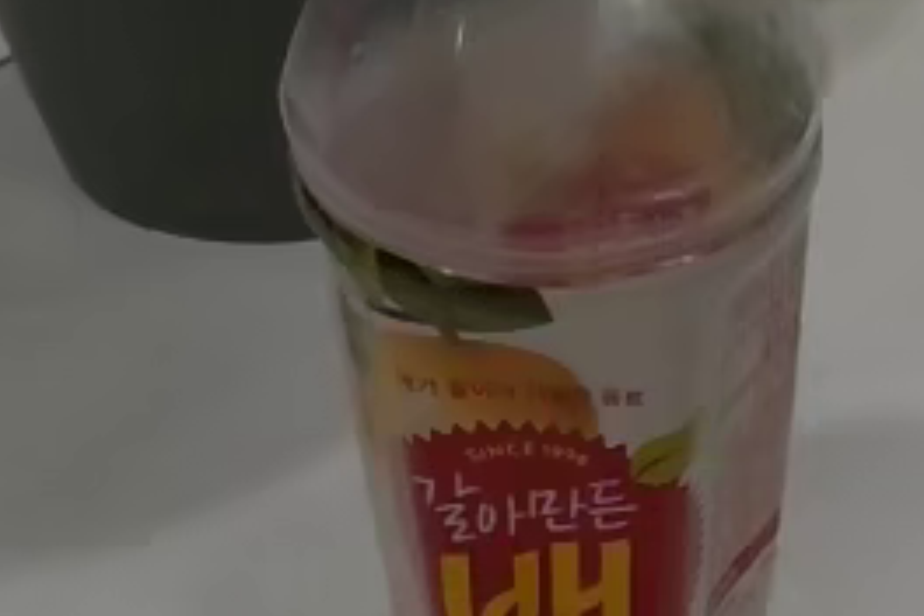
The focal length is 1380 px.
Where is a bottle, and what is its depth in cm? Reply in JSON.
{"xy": [558, 138], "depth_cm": 14.9}
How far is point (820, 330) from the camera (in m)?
0.352
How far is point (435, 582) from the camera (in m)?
0.203
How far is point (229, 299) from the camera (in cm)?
37.3
